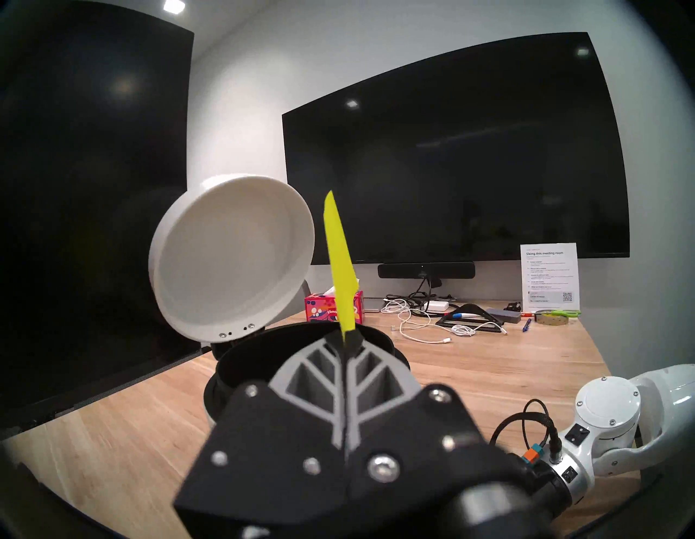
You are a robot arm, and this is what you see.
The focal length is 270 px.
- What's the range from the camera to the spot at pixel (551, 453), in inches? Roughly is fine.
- about 8in
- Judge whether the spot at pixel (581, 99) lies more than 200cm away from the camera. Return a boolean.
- false
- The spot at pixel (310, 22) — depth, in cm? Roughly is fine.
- about 151cm
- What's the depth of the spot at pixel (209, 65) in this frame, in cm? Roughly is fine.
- about 212cm
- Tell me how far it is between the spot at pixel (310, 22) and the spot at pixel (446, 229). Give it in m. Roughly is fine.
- about 1.65m
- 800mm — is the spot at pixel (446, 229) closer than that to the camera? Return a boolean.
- false
